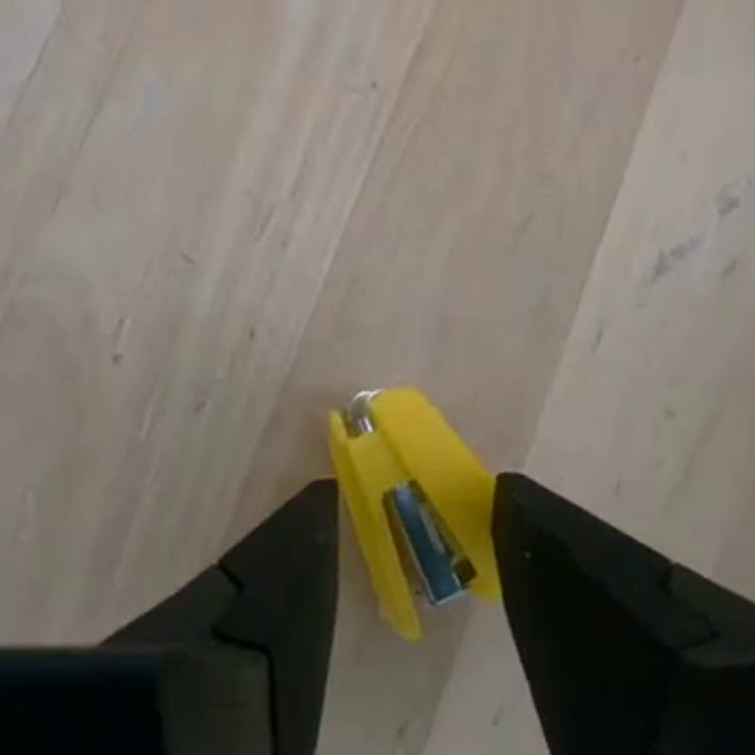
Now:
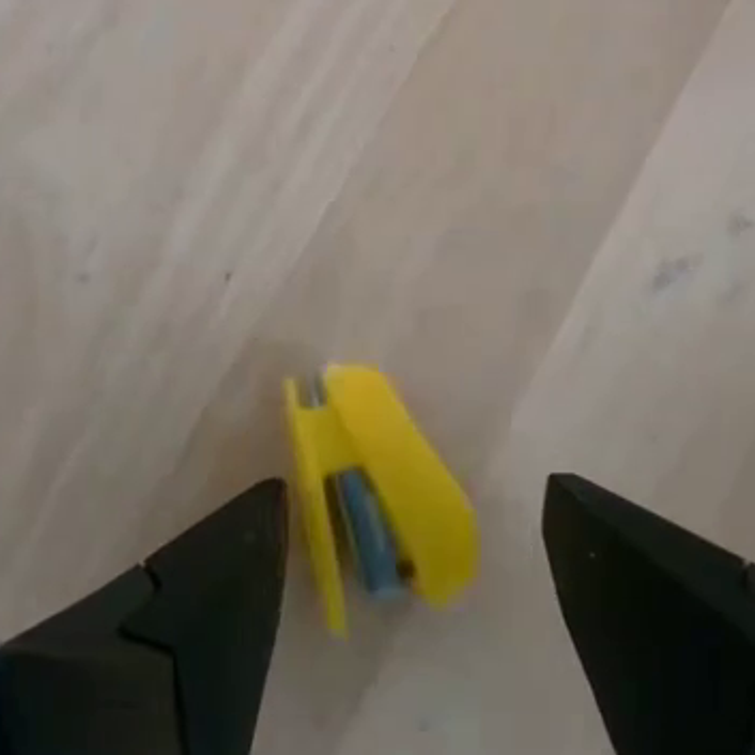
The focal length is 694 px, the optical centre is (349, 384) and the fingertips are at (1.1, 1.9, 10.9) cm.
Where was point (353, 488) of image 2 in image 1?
[407, 502]
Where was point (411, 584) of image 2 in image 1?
[471, 586]
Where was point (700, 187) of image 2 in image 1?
[686, 172]
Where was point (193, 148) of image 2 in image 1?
[202, 213]
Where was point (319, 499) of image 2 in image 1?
[379, 517]
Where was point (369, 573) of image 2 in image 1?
[433, 582]
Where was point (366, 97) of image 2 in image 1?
[358, 134]
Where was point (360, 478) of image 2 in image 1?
[412, 491]
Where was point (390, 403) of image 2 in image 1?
[431, 417]
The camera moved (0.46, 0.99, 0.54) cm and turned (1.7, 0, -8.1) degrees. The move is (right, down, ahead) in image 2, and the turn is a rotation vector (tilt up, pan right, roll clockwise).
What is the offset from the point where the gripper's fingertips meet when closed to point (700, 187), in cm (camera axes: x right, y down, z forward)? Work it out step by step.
Match in image 1: (686, 172)
Lens distortion: small
With the camera's turn undone = (686, 172) rotated by (-1.7, 0, 8.1) degrees = (708, 243)
Shift in y = 243 - 187 = 56 px
Pixels from centre = 243 - 384 = -141 px
Depth = (focal length · move down - pixels from centre · move ahead) / shift = (694 · 0.99 - (-141) · 0.54) / 56 = (687.06 - (-76.14)) / 56 = 763.2 / 56 = 13.6 cm
Right of the camera = (x - centre x) · depth / focal length = (700 - 349) · 13.6 / 694 = 6.9 cm
Down from the camera = (y - centre y) · depth / focal length = (187 - 384) · 13.6 / 694 = -3.9 cm
Offset = (right, down, depth) - fingertips = (6.9, -3.9, 13.6) - (1.1, 1.9, 10.9) = (5.8, -5.8, 2.7) cm
Is that point where the fingertips would close? no
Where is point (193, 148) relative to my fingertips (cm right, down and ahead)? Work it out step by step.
Match in image 1: (202, 213)
Lens distortion: small
With the camera's turn undone = (202, 213) rotated by (-1.7, 0, 8.1) degrees = (227, 216)
Shift in y = 216 - 148 = 68 px
Pixels from centre = 216 - 384 = -168 px
Depth = (focal length · move down - pixels from centre · move ahead) / shift = (694 · 0.99 - (-168) · 0.54) / 68 = (687.06 - (-90.72)) / 68 = 777.78 / 68 = 11.4 cm
Right of the camera = (x - centre x) · depth / focal length = (193 - 349) · 11.4 / 694 = -2.6 cm
Down from the camera = (y - centre y) · depth / focal length = (148 - 384) · 11.4 / 694 = -3.9 cm
Offset = (right, down, depth) - fingertips = (-2.6, -3.9, 11.4) - (1.1, 1.9, 10.9) = (-3.7, -5.8, 0.5) cm
Is that point where the fingertips would close? no
